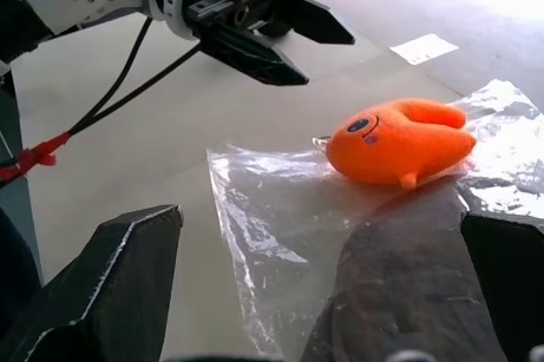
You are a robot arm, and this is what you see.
In the real world, how long is the orange plush toy?
a) 1.7 inches
b) 4.0 inches
c) 6.1 inches
d) 2.6 inches
b
Find the depth of the orange plush toy.
a) 35.2 inches
b) 17.0 inches
c) 24.4 inches
d) 11.8 inches
d
